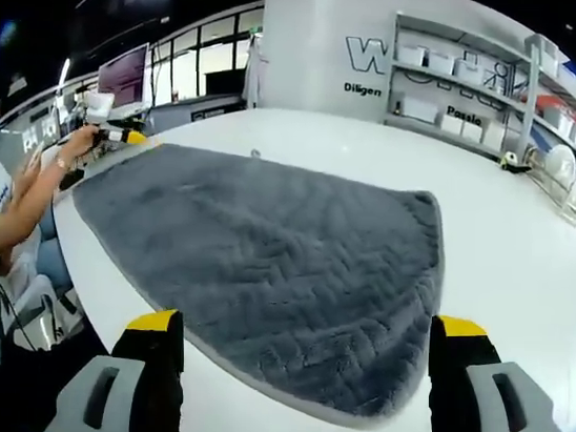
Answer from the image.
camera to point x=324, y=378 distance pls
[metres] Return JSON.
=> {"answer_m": 0.119}
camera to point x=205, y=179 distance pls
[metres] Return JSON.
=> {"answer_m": 0.362}
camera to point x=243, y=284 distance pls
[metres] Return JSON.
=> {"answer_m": 0.191}
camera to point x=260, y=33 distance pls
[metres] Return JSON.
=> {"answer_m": 2.741}
